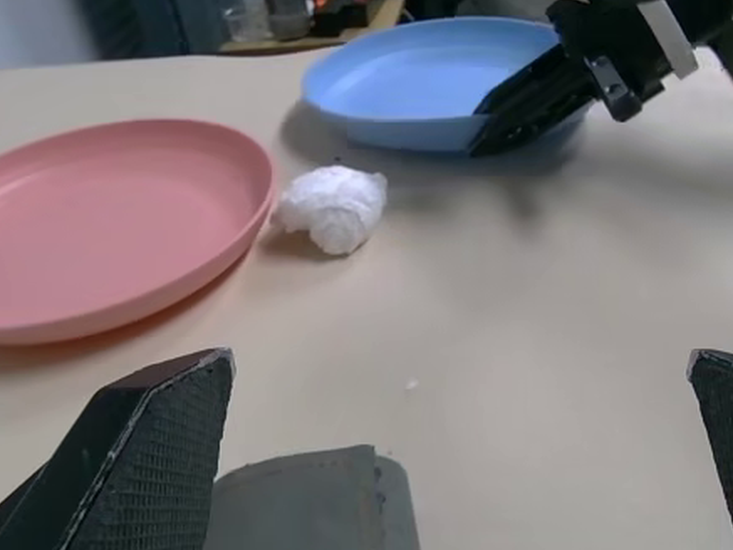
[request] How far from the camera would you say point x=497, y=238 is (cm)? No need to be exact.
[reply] Roughly 32 centimeters from the viewpoint.
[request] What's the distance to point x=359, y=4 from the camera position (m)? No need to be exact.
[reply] The camera is 1.09 meters from point x=359, y=4.
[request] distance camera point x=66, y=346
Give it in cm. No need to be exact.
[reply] 29 centimeters, roughly.
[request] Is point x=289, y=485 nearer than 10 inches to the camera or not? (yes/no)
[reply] Yes
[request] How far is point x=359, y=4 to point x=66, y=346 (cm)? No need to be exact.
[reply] Around 94 centimeters.
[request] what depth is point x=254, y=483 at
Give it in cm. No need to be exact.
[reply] 18 centimeters or so.
